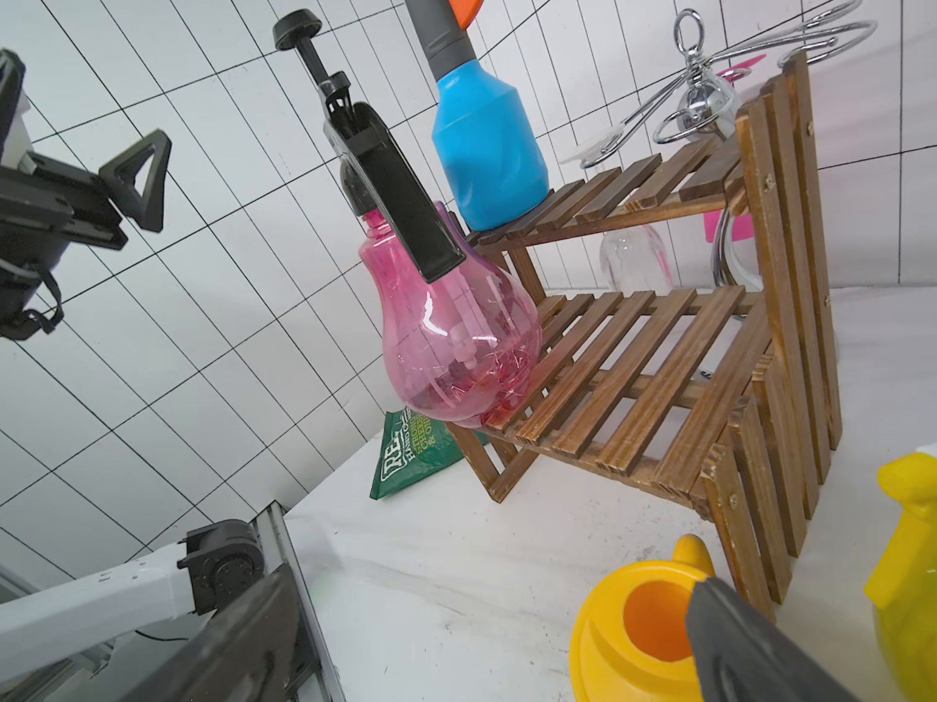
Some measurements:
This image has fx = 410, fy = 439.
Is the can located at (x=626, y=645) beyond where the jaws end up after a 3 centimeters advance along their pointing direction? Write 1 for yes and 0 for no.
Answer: 1
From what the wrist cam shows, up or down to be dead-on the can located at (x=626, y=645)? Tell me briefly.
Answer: Needs to go down.
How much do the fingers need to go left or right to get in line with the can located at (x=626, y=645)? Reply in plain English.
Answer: 6.8 centimeters to the right to line up with the can located at (x=626, y=645).
